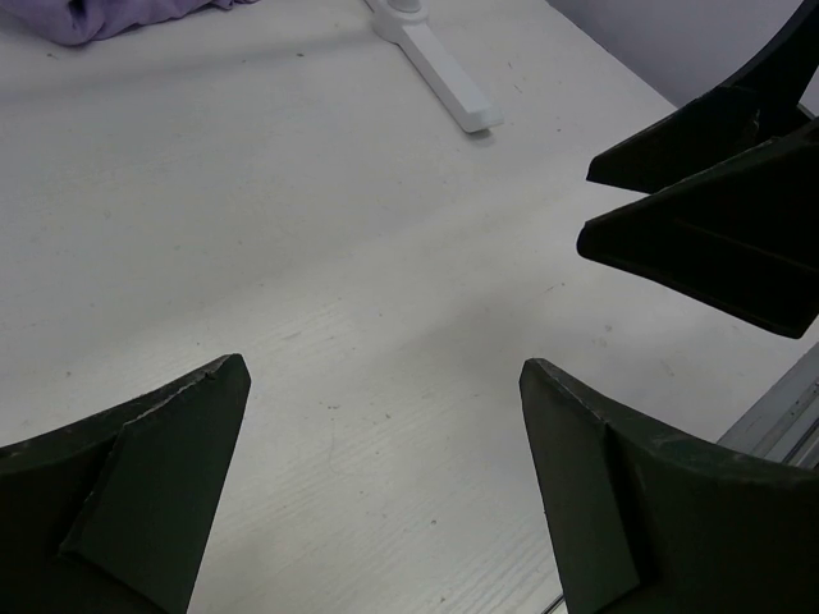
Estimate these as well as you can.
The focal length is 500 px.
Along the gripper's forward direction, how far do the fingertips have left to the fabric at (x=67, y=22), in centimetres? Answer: roughly 34.7 cm
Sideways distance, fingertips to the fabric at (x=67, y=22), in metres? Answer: 0.263 m left
